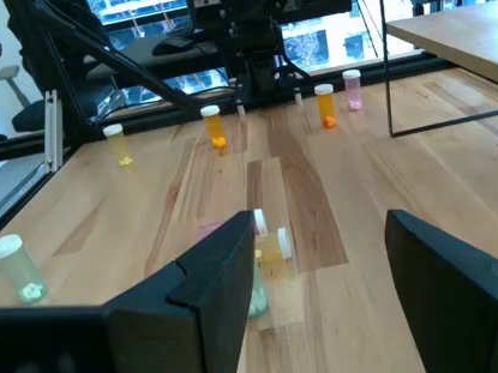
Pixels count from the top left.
how far from the white cap @ [6, 244] are the gripper tips right now
Answer in centimetres. Use a full sentence.
The distance from the fingertips to the white cap @ [6, 244] is 34.3 cm.
